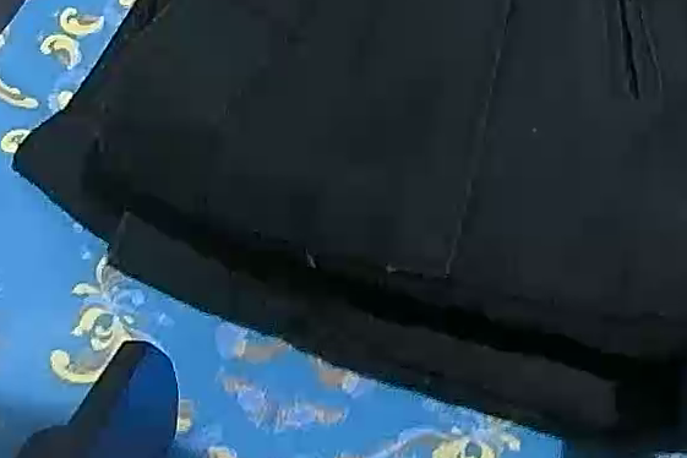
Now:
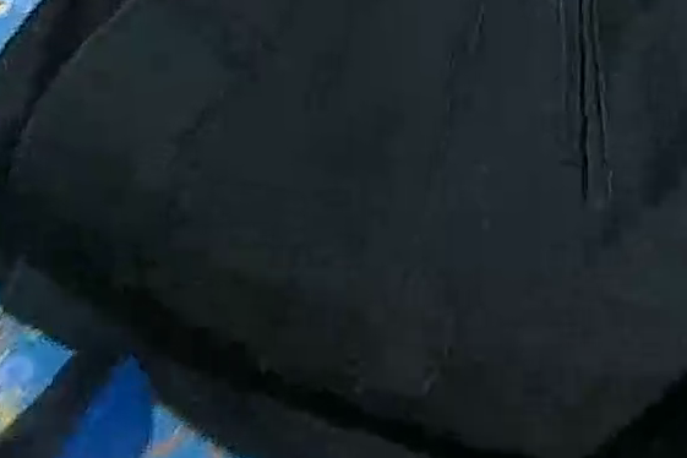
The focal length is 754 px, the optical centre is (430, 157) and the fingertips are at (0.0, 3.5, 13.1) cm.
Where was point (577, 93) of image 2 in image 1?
[618, 16]
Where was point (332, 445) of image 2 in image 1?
[411, 342]
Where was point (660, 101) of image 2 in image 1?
out of view
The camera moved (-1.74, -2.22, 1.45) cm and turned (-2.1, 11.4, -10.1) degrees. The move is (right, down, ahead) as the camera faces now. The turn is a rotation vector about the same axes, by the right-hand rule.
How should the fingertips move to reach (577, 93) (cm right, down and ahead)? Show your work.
Match in image 1: (618, 16)
Lens distortion: small
With the camera's turn undone = (618, 16) rotated by (2.1, -11.4, 10.1) degrees = (489, 14)
Disparity in x = 489 - 577 = -88 px
Pixels from centre = 489 - 430 = 59 px
Depth = (focal length * move right - pixels from centre * move ahead) / disparity = (754 * (-1.74) - 59 * 1.45) / (-88) = (-1311.96 - 85.55) / (-88) = -1397.51 / (-88) = 15.9 cm
Right of the camera = (x - centre x) * depth / focal length = (577 - 430) * 15.9 / 754 = 3.1 cm
Down from the camera = (y - centre y) * depth / focal length = (93 - 157) * 15.9 / 754 = -1.3 cm
Offset = (right, down, depth) - fingertips = (3.1, -1.3, 15.9) - (0.0, 3.5, 13.1) = (3.1, -4.8, 2.8) cm
Between the fingers? no
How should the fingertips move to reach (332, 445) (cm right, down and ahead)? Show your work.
Match in image 1: (411, 342)
Lens distortion: too large to triangulate
Depth ≈ 11.1 cm
Right of the camera ≈ -1.5 cm
Down from the camera ≈ 4.5 cm
Offset = (right, down, depth) - fingertips = (-1.5, 4.5, 11.1) - (0.0, 3.5, 13.1) = (-1.5, 1.0, -2.0) cm
Between the fingers? yes
